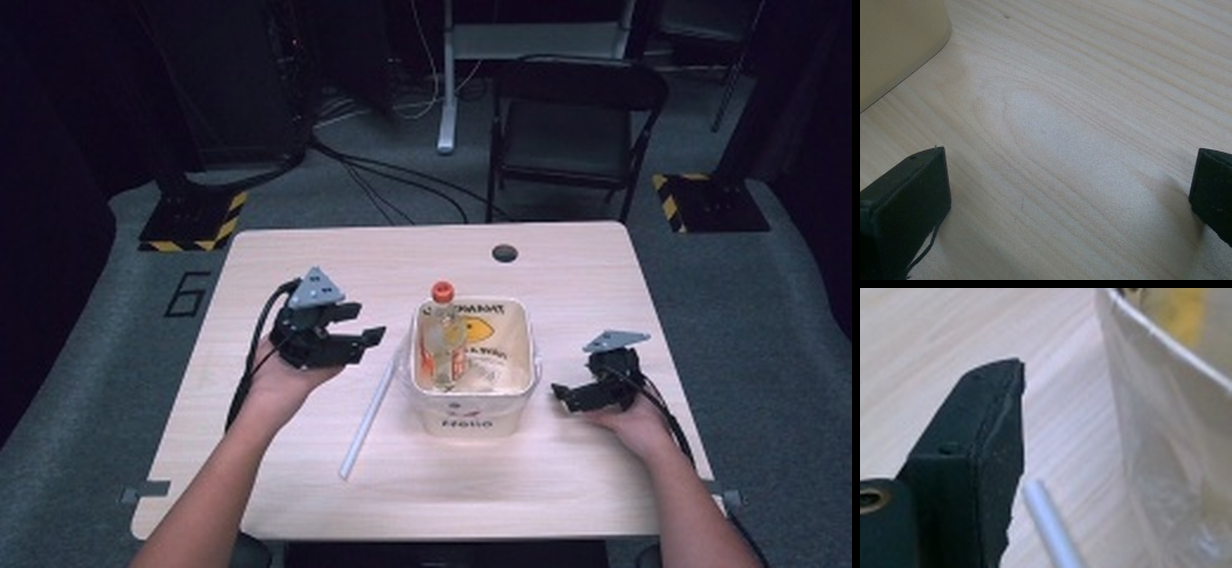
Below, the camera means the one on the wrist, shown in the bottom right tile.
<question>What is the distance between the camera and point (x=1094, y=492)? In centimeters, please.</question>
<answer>31.0</answer>
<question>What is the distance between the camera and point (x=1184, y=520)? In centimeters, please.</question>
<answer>19.8</answer>
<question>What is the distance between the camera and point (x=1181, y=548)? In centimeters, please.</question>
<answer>19.8</answer>
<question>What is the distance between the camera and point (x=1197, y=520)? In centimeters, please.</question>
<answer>19.5</answer>
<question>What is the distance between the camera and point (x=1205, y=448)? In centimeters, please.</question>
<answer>18.1</answer>
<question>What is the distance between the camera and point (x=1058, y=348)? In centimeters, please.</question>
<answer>36.6</answer>
